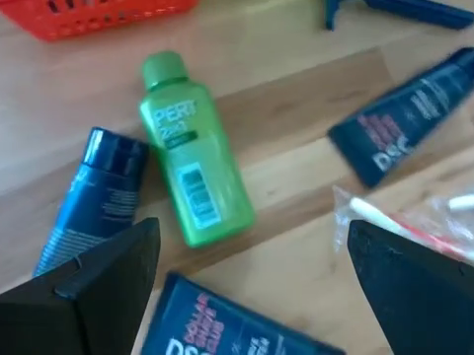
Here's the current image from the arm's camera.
1. Under 9 centimeters from my fingertips to the green mini bottle? Return a boolean.
True
2. What's the fingertip-to-target distance if the target is the navy tube? Round it. Tell me briefly.
14 centimeters away.
